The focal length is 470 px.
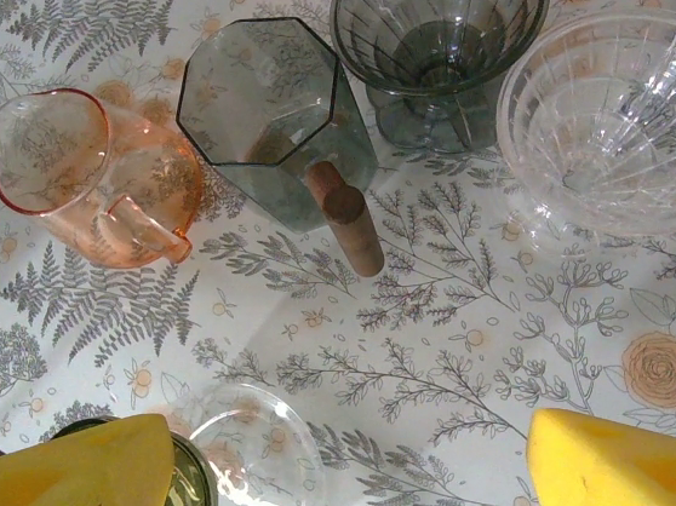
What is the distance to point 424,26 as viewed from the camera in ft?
0.907

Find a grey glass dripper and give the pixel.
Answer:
(437, 36)

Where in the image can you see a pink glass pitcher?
(86, 176)

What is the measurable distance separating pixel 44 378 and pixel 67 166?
0.480ft

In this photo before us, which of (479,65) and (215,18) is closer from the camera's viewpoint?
(479,65)

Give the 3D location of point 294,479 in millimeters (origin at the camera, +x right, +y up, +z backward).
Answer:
(-25, -132, -274)

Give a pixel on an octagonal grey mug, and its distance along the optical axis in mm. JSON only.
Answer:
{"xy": [274, 115], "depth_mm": 309}

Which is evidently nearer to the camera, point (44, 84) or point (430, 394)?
point (430, 394)

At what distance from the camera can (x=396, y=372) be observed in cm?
27.5

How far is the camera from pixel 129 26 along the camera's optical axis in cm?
37.7

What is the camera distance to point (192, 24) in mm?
364

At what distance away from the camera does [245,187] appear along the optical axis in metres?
0.240

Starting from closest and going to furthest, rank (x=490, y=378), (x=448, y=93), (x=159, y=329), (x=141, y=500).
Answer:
(x=141, y=500) → (x=448, y=93) → (x=490, y=378) → (x=159, y=329)

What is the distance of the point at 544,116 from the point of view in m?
0.239

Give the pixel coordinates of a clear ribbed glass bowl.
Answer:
(619, 121)

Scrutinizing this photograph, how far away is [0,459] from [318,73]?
0.744 ft

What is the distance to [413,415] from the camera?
26.8 centimetres

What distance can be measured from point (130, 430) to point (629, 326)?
10.25 inches

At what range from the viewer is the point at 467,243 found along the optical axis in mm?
283

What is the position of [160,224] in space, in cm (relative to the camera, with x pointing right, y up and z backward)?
(-9.5, 1.5, -25.5)

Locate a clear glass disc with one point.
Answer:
(250,460)

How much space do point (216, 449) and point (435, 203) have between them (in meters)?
0.202
